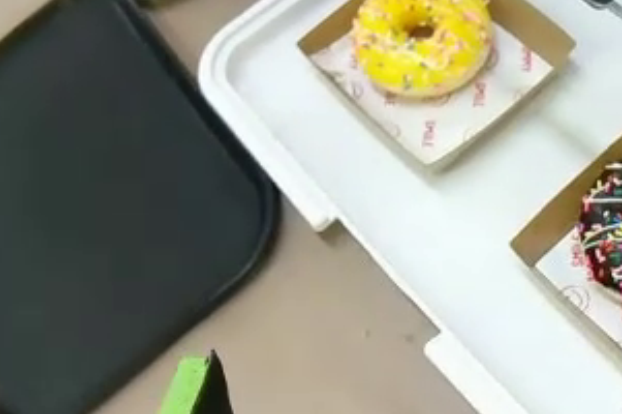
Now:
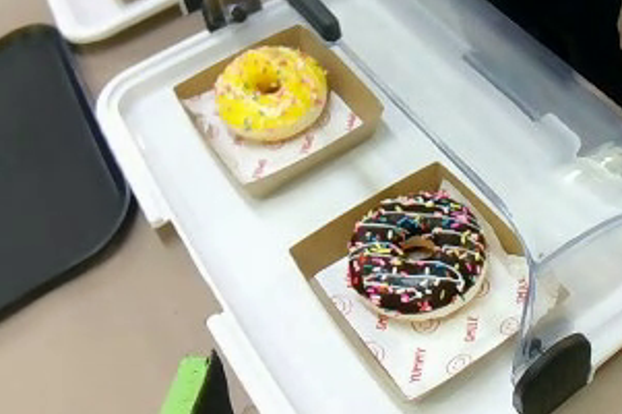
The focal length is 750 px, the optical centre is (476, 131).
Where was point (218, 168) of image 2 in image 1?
[376, 139]
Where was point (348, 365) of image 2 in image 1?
[602, 372]
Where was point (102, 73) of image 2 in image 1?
[189, 32]
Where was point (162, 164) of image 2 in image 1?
[301, 143]
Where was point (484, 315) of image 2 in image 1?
out of view
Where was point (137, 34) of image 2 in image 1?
out of view
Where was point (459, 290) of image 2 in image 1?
out of view
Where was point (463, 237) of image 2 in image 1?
out of view
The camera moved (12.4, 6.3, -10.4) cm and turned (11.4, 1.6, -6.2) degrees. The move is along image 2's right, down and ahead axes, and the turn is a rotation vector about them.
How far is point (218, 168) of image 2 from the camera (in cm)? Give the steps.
Same point in image 1: (376, 139)
Lens distortion: too large to triangulate
Estimated depth ≈ 58.0 cm
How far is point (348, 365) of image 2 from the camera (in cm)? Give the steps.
Same point in image 1: (602, 372)
Lens distortion: too large to triangulate
Estimated depth ≈ 46.9 cm
